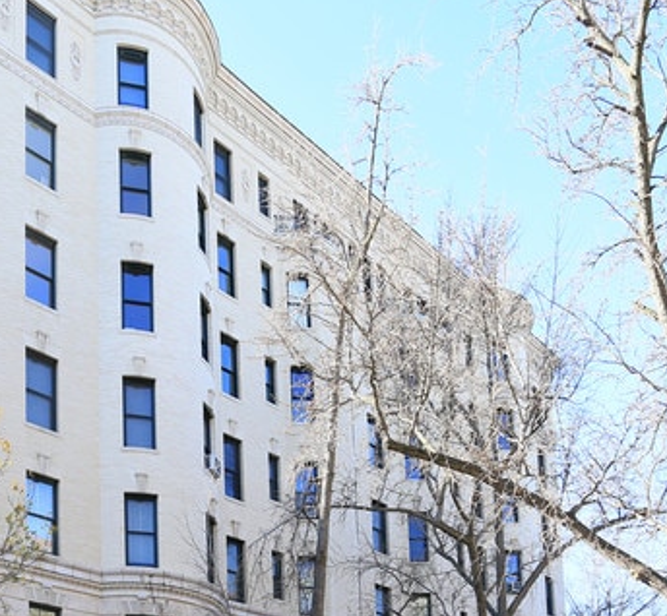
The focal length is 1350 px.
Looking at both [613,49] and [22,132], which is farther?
[22,132]

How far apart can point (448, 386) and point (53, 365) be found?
1088cm

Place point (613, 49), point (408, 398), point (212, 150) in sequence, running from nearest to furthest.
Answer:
point (613, 49)
point (408, 398)
point (212, 150)

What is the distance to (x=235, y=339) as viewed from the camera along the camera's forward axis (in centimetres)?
3877

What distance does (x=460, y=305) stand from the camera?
88.8 ft

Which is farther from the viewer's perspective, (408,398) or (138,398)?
(138,398)

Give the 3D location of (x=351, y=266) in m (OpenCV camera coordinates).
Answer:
(0.36, -0.84, 27.72)

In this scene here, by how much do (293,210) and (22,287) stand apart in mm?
9402

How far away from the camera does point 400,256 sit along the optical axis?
29.5m

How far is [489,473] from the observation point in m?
19.2

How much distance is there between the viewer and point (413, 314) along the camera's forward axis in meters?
26.7

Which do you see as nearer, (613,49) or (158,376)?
(613,49)

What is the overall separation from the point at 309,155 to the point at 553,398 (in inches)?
880

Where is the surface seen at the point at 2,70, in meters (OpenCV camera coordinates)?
(-7.71, -5.55, 31.37)

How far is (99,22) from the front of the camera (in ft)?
115

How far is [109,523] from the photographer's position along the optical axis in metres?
31.0

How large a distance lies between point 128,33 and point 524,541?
92.8 feet

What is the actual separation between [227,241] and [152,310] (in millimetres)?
6646

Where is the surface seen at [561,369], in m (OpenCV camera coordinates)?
(4.33, 1.18, 26.22)

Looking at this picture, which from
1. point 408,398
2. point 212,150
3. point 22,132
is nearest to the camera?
point 408,398

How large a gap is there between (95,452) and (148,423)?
166cm

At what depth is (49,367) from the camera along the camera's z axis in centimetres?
3098

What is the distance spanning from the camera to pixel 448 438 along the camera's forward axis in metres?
25.1
